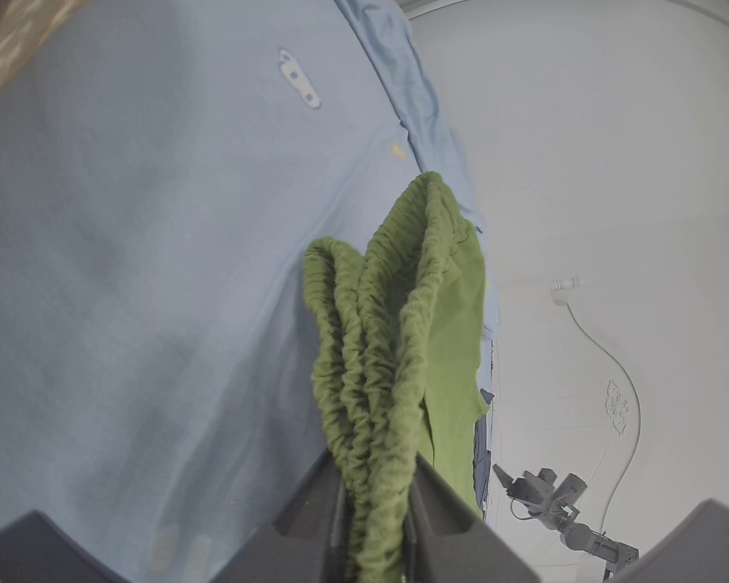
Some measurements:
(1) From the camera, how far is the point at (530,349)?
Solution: 999 millimeters
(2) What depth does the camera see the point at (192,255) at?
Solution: 70 millimeters
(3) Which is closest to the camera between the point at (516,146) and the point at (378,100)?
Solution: the point at (378,100)
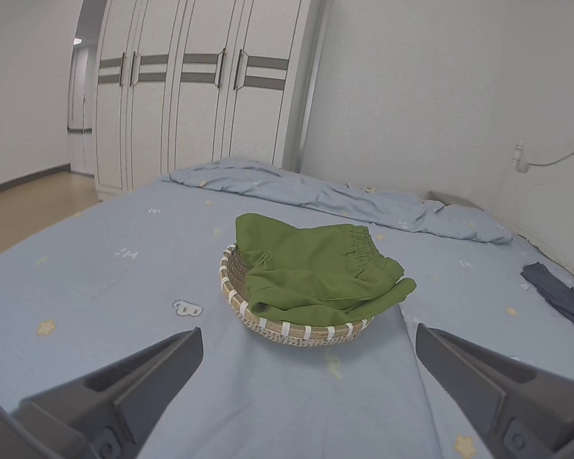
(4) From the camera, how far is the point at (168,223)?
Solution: 629 millimeters
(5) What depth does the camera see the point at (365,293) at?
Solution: 316 millimeters
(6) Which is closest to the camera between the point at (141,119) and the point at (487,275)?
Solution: the point at (487,275)
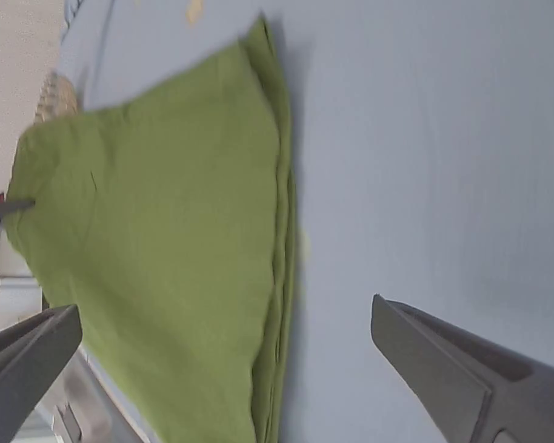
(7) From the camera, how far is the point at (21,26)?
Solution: 1501 millimeters
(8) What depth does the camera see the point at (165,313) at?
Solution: 228 millimeters
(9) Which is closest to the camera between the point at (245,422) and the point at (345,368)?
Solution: the point at (345,368)
